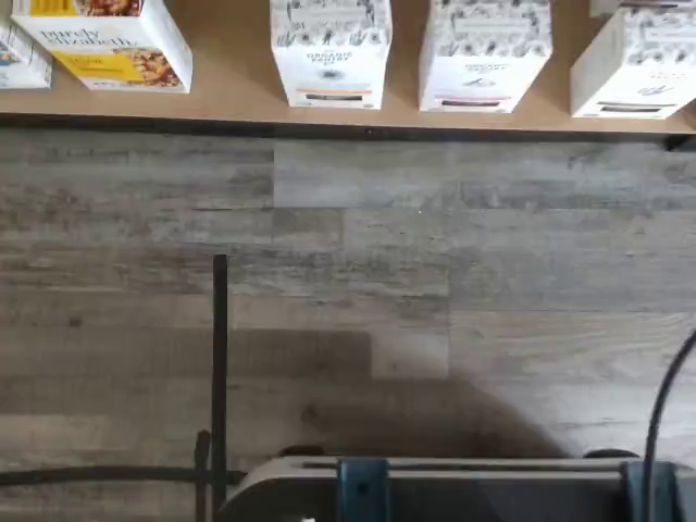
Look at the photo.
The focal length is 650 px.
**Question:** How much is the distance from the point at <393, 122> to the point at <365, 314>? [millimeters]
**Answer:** about 261 mm

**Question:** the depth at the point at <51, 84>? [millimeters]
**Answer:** about 859 mm

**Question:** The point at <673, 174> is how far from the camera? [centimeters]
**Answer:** about 91.8 cm

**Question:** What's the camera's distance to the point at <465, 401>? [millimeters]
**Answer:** about 889 mm

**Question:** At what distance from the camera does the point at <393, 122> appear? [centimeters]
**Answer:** about 85.9 cm

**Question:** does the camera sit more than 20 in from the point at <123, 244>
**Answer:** yes

